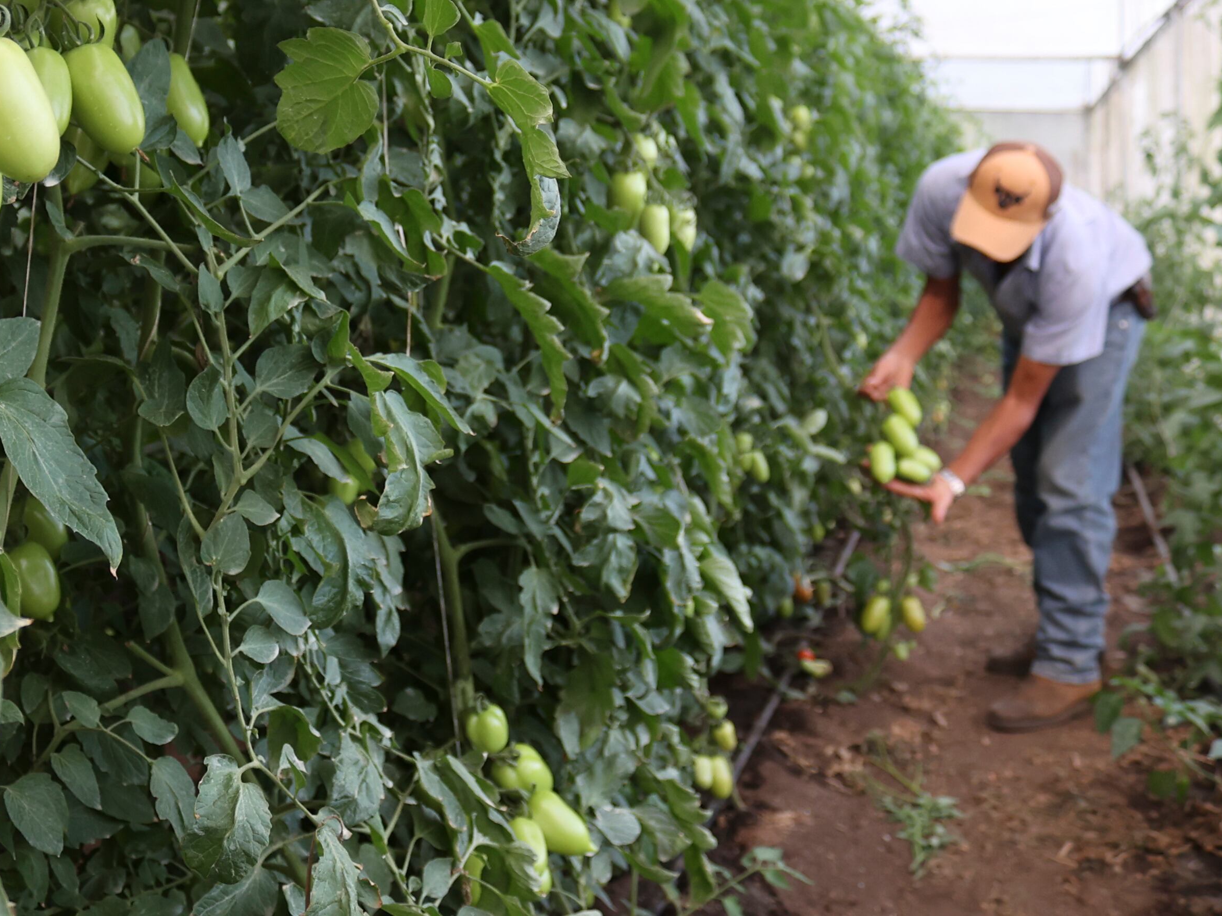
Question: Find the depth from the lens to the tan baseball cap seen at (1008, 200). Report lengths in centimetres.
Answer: That's 376.4cm.

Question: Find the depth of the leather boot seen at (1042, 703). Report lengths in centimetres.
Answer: That's 395.6cm.

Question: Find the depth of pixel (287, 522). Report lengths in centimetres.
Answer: That's 196.2cm.

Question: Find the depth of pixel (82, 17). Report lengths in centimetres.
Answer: That's 179.8cm.

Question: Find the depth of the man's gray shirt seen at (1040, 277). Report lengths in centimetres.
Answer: That's 383.5cm.

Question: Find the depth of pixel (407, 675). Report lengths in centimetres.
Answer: That's 250.7cm.

